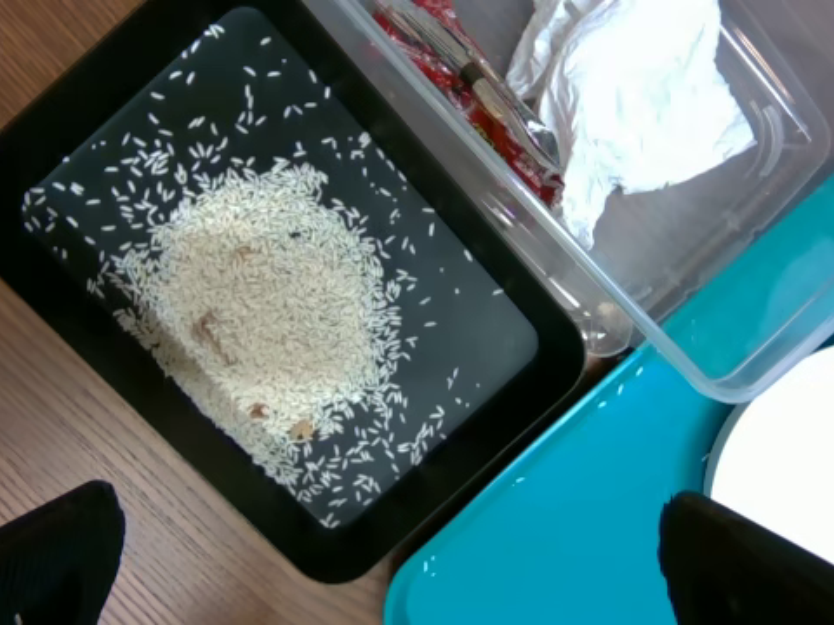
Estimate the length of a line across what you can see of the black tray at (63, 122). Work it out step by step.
Real size ~ 28.1 cm
Edge pixels: (81, 61), (454, 492)
Size in the image = sqrt((454 - 81)**2 + (492 - 61)**2) = 570 px
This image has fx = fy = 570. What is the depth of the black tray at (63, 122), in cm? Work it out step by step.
Distance from the camera = focal length * real size / size in the image = 570 * 28.1 / 570 = 28.1 cm
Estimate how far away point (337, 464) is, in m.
0.320
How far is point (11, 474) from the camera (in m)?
0.309
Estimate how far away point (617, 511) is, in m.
0.337
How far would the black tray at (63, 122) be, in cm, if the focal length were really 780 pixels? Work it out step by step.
Distance from the camera = focal length * real size / size in the image = 780 * 28.1 / 570 = 38.5 cm
